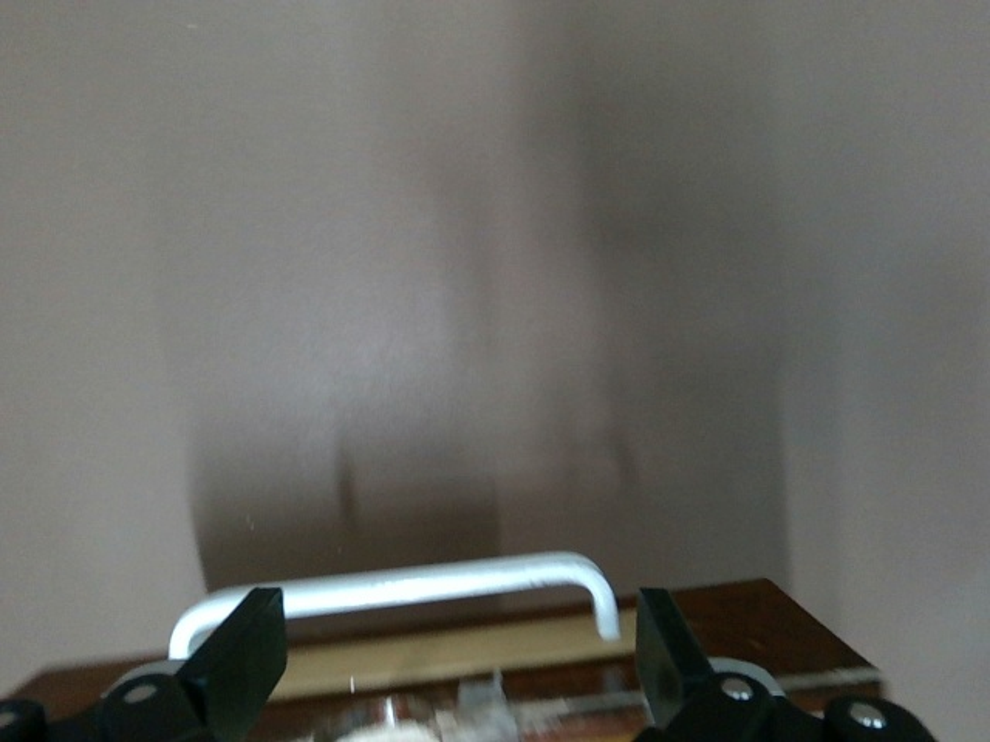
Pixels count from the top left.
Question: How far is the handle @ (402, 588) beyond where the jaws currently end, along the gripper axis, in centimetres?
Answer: 6.6 centimeters along the approach axis.

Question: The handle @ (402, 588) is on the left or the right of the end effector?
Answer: Left, no doubt.

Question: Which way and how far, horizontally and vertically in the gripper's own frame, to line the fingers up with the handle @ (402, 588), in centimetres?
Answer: Go 2.8 centimeters to the left and 2.6 centimeters down.

